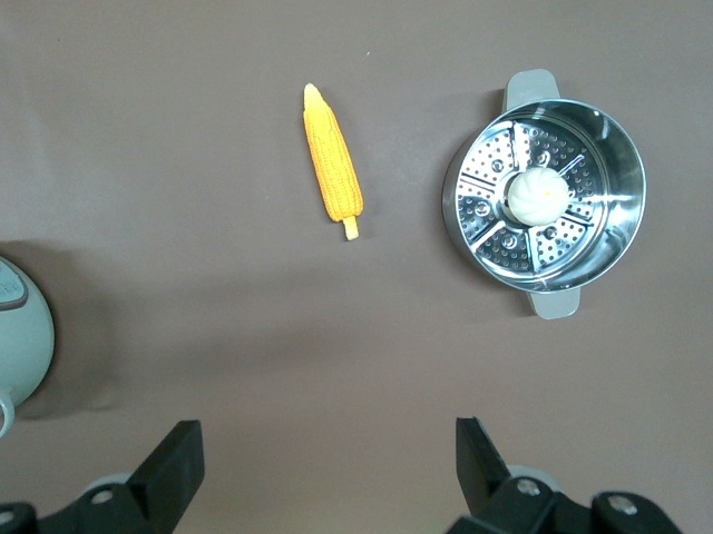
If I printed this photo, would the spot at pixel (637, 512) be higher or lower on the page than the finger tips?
lower
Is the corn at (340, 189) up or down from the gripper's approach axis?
up
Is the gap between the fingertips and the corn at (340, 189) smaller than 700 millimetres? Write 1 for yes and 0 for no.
1
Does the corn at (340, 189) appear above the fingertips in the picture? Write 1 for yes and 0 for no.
1
